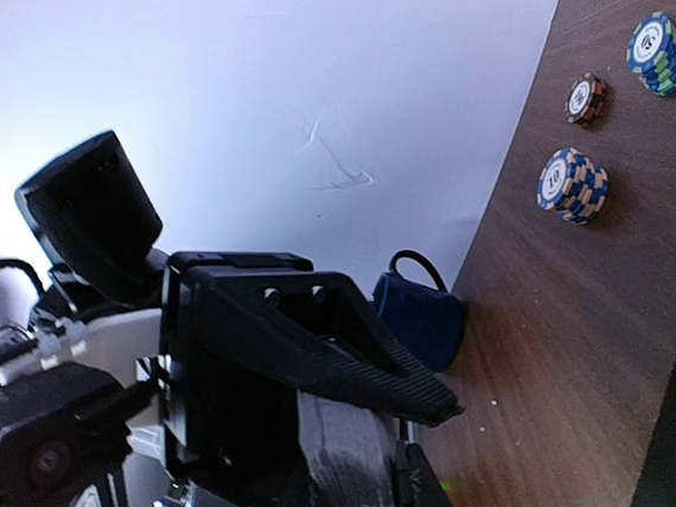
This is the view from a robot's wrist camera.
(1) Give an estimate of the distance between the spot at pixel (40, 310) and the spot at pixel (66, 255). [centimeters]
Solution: ~6.6 cm.
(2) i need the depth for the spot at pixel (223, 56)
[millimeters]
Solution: ~440 mm.
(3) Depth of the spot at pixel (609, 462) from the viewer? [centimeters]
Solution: ~13.5 cm.
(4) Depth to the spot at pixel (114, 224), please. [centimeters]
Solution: ~16.9 cm.
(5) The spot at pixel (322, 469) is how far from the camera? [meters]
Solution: ~0.076 m.
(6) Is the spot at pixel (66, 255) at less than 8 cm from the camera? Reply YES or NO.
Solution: NO.
